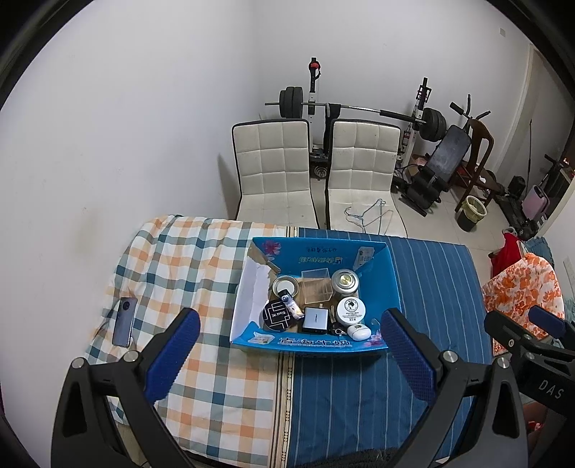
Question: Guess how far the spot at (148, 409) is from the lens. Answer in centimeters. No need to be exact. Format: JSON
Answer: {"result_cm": 4}

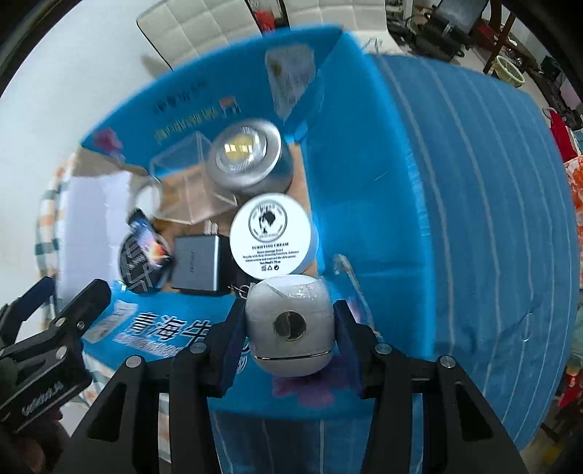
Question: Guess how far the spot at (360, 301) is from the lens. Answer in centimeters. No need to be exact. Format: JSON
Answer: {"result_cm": 14}

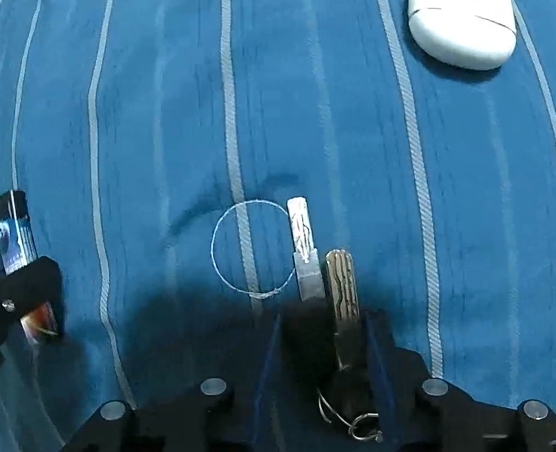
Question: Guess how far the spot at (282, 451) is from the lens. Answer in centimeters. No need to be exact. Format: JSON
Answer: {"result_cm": 12}

